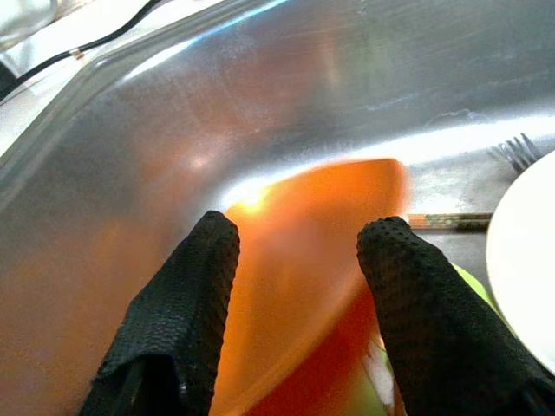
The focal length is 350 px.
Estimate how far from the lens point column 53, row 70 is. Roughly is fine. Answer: It's roughly 0.37 m from the lens.
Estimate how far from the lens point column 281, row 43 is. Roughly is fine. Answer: It's roughly 0.27 m from the lens.
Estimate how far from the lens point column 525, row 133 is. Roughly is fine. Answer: It's roughly 0.26 m from the lens.
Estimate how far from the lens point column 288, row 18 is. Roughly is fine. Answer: It's roughly 0.26 m from the lens.
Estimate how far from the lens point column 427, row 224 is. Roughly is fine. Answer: It's roughly 0.26 m from the lens.
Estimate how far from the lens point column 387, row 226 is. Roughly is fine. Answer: It's roughly 0.09 m from the lens.
